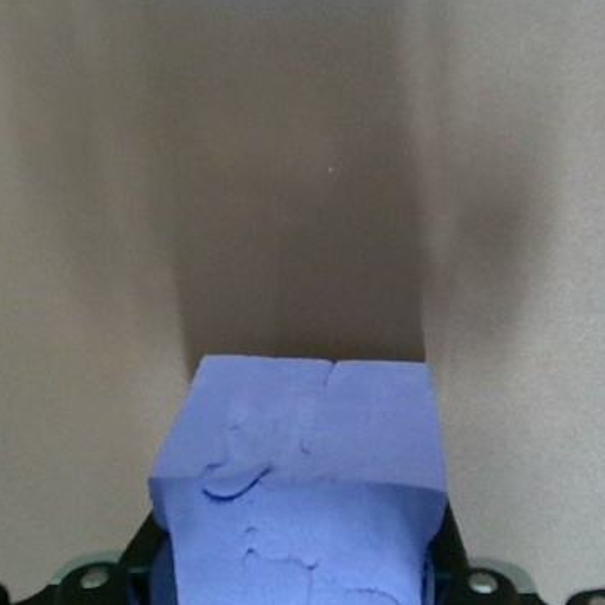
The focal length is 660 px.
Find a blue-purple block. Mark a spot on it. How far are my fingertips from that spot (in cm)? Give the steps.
Where the fingertips would meet: pixel (306, 544), depth ≈ 16.4 cm
Blue-purple block: pixel (299, 476), depth ≈ 12.9 cm
Forward = object depth - fingertip depth = 12.9 - 16.4 = -3.5 cm
Right of the fingertips ≈ 0.1 cm
Down from the fingertips ≈ -2.7 cm
Distance = √(forward² + right² + down²) = √((-3.5)² + 0.1² + (-2.7)²) = 4.4 cm
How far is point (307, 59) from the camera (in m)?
0.165
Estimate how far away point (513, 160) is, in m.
0.161
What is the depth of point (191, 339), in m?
0.199
